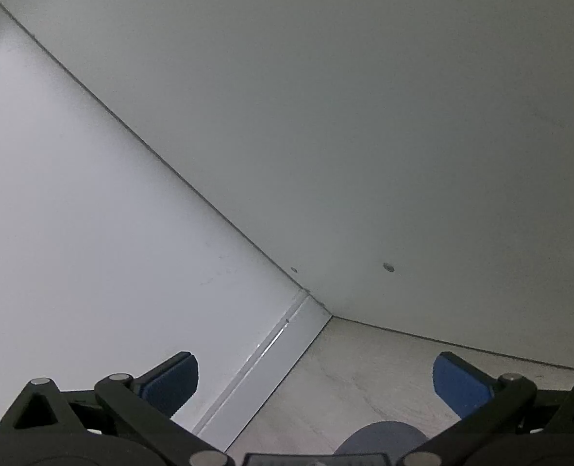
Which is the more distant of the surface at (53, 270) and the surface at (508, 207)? the surface at (53, 270)
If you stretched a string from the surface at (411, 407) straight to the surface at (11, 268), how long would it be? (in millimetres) 635 mm
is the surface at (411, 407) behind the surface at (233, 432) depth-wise no
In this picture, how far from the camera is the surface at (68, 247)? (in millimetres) 524 mm
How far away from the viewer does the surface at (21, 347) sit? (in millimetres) 481 mm
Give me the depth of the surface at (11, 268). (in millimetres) 489 mm
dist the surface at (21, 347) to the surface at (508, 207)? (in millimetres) 690 mm
